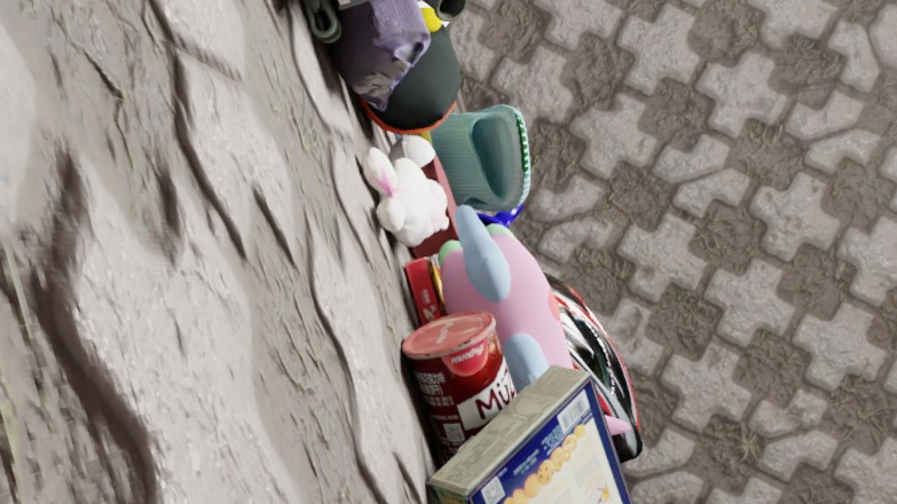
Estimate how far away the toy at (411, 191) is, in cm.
102.2
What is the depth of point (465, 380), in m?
0.875
